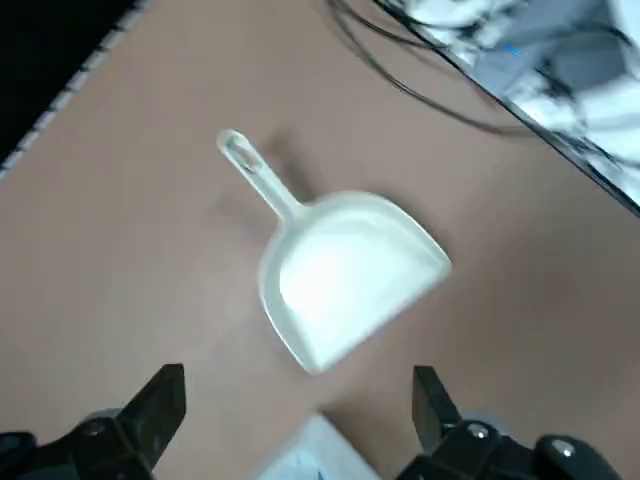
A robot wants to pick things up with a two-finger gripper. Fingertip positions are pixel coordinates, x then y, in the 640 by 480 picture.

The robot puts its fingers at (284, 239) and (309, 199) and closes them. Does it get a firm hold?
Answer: No

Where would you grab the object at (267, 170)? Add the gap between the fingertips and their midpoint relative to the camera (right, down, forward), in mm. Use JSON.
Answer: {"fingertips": [[246, 188], [274, 162]], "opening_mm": 53, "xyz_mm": [-84, -97, 534]}

